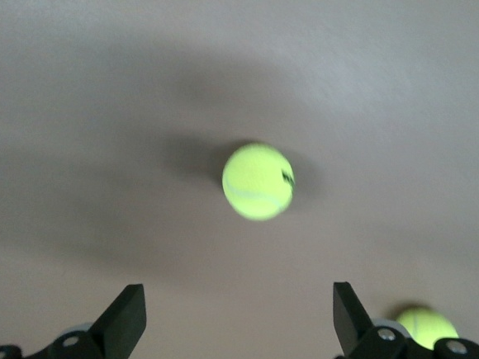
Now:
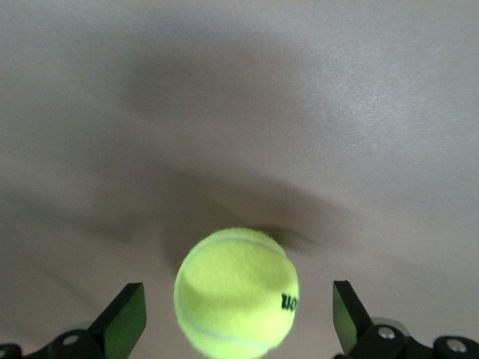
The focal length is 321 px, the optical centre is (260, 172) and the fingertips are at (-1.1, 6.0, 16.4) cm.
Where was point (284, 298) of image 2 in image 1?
[285, 172]
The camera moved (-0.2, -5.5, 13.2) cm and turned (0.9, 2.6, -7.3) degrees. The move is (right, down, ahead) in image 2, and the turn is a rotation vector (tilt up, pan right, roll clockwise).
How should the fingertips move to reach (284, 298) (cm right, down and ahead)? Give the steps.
In image 1: (285, 172)
Lens distortion: small
Without the rotation = (285, 172) rotated by (-0.9, -2.6, 7.3) degrees = (270, 179)
Disparity in y = 179 - 298 = -119 px
Pixels from centre = 179 - 172 = 7 px
Depth = (focal length * move down - pixels from centre * move ahead) / disparity = (321 * (-5.5) - 7 * 13.2) / (-119) = (-1765.5 - 92.4) / (-119) = -1857.9 / (-119) = 15.6 cm
Right of the camera = (x - centre x) * depth / focal length = (284 - 260) * 15.6 / 321 = 1.2 cm
Down from the camera = (y - centre y) * depth / focal length = (298 - 172) * 15.6 / 321 = 6.1 cm
From the fingertips = (right, down, depth) - fingertips = (1.2, 6.1, 15.6) - (-1.1, 6.0, 16.4) = (2.3, 0.1, -0.8) cm
Would closing now pinch that exact spot? maybe
